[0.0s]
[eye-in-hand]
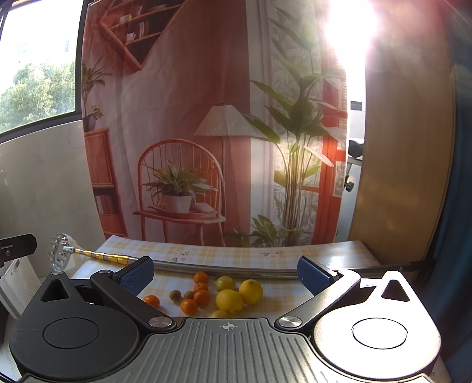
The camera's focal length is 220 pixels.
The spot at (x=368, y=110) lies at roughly 55.2 cm from the camera.
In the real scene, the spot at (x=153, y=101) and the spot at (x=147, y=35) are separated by 32.6 cm, point to point.
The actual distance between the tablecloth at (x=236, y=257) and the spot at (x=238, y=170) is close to 37.5 cm.
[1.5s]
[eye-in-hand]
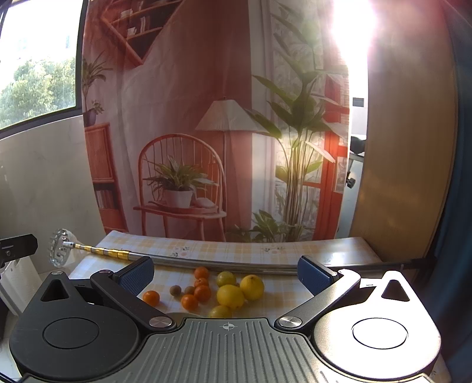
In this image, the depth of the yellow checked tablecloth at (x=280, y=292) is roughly 48.9 cm.
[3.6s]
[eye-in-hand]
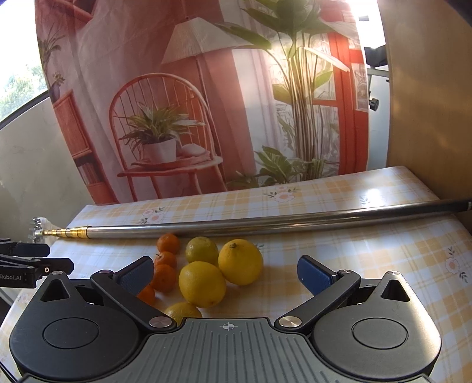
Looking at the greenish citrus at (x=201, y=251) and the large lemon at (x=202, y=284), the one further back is the greenish citrus.
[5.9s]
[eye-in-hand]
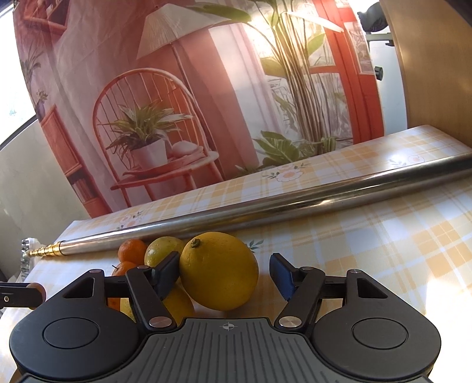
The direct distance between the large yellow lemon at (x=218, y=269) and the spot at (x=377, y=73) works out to 82.9 cm.
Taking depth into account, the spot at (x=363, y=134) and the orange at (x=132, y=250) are 59.2 cm apart.
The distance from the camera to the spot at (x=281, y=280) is 10.7 cm.
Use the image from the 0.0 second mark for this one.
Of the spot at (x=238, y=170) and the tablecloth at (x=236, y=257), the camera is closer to the tablecloth at (x=236, y=257).
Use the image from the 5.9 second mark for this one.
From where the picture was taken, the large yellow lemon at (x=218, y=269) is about 11.8 cm away.
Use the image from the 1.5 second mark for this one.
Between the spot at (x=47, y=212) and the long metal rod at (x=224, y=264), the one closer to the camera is the long metal rod at (x=224, y=264).
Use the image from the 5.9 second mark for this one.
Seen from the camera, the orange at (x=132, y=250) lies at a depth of 23.4 cm.
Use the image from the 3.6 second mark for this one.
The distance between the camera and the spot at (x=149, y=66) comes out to 58.2 cm.
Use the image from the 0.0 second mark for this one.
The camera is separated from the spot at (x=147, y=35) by 70.9 cm.
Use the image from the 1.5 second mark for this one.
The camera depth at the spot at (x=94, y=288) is 7.6 cm.
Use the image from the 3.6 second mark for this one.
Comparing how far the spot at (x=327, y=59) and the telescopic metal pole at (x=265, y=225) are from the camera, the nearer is the telescopic metal pole at (x=265, y=225).
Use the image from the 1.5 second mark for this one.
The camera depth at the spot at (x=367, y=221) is 65.5 cm.
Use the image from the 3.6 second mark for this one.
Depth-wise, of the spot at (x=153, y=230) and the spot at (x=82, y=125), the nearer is the spot at (x=153, y=230).
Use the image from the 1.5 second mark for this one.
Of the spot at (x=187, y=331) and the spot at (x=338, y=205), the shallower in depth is the spot at (x=187, y=331).
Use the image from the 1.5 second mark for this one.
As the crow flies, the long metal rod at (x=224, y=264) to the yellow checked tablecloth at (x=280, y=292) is 16.0 cm.
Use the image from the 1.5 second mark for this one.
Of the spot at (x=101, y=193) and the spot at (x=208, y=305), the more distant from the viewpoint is the spot at (x=101, y=193).
